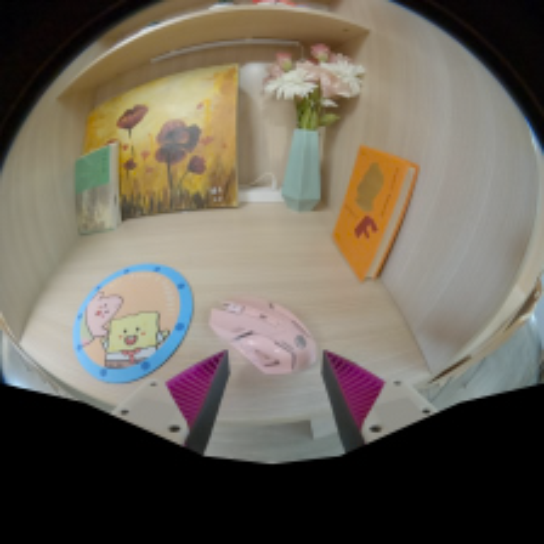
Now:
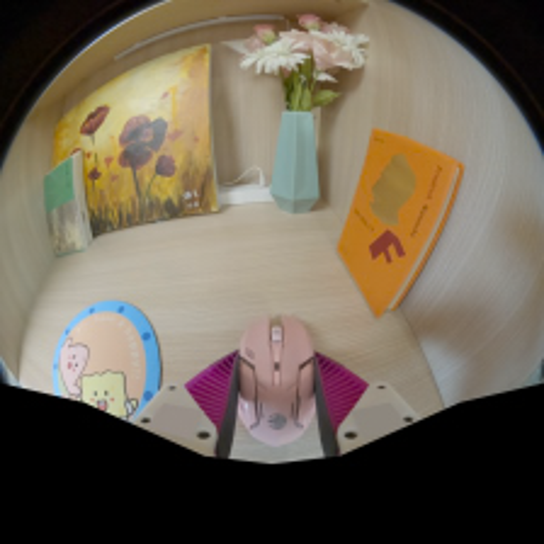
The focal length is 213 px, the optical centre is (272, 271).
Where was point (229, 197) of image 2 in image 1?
[247, 196]
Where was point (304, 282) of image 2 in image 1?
[306, 257]
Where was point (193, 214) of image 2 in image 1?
[216, 207]
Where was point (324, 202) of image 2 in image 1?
[323, 204]
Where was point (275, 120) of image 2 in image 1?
[288, 136]
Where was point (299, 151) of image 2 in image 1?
[306, 162]
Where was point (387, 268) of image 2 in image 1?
[366, 242]
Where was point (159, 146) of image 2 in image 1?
[192, 148]
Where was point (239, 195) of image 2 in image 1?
[255, 195]
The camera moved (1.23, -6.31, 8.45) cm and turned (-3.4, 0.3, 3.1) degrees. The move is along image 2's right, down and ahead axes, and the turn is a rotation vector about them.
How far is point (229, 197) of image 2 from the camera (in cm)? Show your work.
Same point in image 1: (247, 196)
Lens distortion: small
With the camera's turn undone = (247, 196) rotated by (3.4, -0.3, -3.1) degrees = (241, 183)
Shift in y = 183 − 197 = -14 px
Pixels from centre = 183 − 271 = -88 px
Depth = (focal length × move down − pixels from centre × move ahead) ÷ shift = (213 × (-6.31) − (-88) × 8.45) ÷ (-14) = (-1344.03 − (-743.6)) ÷ (-14) = -600.43 ÷ (-14) = 42.9 cm
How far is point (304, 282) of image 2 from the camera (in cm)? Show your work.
Same point in image 1: (306, 257)
Lens distortion: small
With the camera's turn undone = (306, 257) rotated by (3.4, -0.3, -3.1) degrees = (304, 242)
Shift in y = 242 − 282 = -40 px
Pixels from centre = 242 − 271 = -29 px
Depth = (focal length × move down − pixels from centre × move ahead) ÷ shift = (213 × (-6.31) − (-29) × 8.45) ÷ (-40) = (-1344.03 − (-245.05)) ÷ (-40) = -1098.98 ÷ (-40) = 27.5 cm
